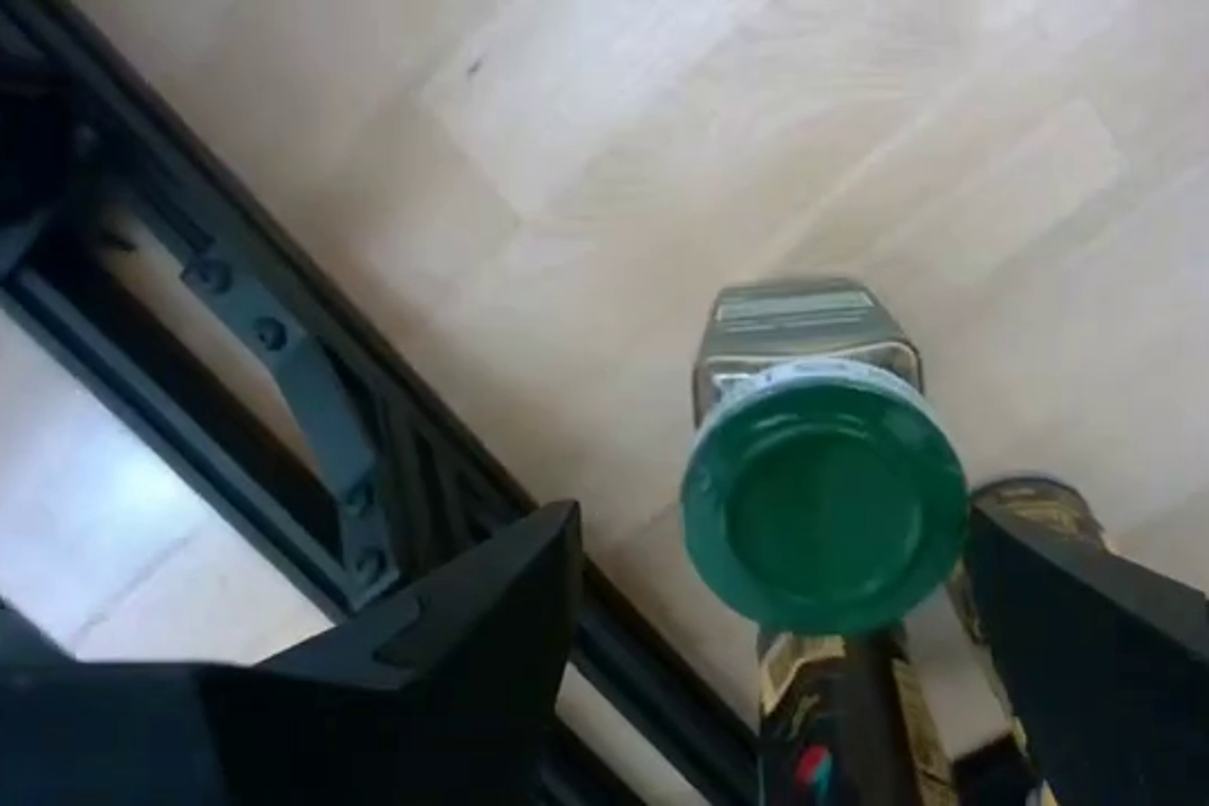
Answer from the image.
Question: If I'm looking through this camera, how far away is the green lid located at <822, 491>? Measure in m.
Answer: 0.109

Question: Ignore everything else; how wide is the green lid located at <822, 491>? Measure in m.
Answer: 0.042

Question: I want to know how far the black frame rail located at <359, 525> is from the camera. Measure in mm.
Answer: 186

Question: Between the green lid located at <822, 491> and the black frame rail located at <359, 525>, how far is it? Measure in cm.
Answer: 13.1

